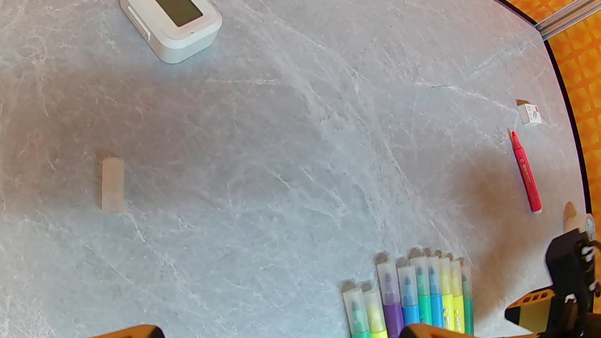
The side offset from the fingertips to the loose cap at pixel (112, 184) works out to 99 millimetres to the left.
In camera coordinates, the loose cap at pixel (112, 184) has a depth of 219 millimetres.
